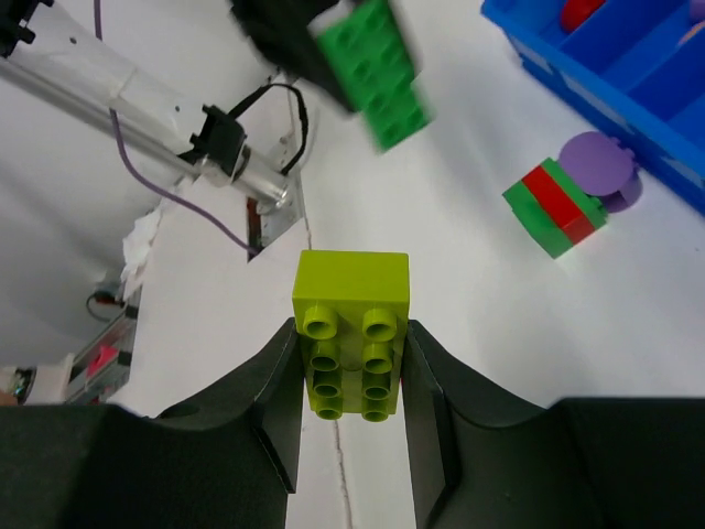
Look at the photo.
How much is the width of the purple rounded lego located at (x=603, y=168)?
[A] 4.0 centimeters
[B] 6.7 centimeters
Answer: A
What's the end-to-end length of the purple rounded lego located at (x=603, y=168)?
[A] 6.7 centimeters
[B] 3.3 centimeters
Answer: A
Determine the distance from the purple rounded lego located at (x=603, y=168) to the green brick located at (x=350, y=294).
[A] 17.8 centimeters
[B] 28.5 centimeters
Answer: B
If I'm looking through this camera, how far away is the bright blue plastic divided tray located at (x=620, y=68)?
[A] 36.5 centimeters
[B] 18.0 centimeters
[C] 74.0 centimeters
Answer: A
